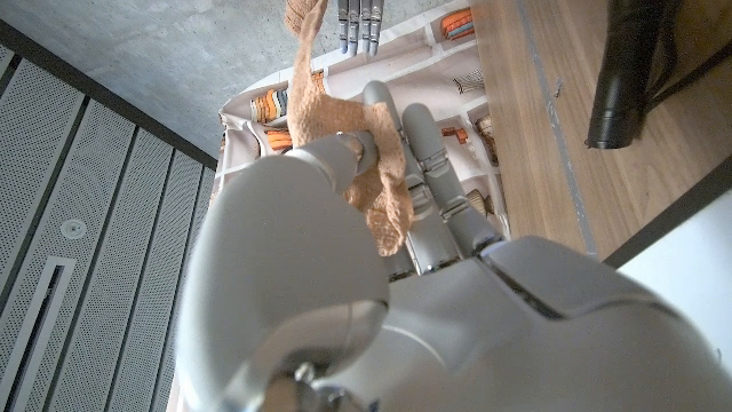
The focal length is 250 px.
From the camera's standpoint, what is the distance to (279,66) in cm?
105.6

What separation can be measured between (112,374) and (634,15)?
5.617 feet

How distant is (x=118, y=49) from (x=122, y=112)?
0.326 meters

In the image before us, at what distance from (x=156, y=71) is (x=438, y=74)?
116.0 centimetres

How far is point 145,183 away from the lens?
1.272 meters

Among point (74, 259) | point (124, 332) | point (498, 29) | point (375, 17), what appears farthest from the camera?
point (124, 332)

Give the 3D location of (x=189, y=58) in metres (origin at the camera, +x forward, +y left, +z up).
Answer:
(1.022, 0.687, 0.567)

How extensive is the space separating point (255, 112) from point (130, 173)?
0.799 metres

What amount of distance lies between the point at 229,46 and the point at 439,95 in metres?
0.823

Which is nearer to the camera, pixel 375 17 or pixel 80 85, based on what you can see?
pixel 375 17

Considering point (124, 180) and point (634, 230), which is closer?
point (634, 230)

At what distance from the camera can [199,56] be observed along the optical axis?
1.013 metres

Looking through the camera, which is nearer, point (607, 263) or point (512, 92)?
point (607, 263)

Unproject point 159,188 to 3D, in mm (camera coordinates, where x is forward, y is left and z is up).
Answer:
(1332, 1051, 117)

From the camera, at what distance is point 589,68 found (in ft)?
0.812

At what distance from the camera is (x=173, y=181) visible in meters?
1.406

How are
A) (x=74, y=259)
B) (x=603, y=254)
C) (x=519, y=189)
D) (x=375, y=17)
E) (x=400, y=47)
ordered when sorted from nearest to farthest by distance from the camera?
(x=603, y=254)
(x=375, y=17)
(x=519, y=189)
(x=400, y=47)
(x=74, y=259)

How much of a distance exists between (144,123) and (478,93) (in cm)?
154.6

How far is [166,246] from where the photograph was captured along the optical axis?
52.47 inches

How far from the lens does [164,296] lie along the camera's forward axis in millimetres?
1298

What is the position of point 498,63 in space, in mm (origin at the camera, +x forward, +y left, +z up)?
(527, -286, 284)

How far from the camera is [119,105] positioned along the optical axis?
3.934 feet

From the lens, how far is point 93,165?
108.9cm
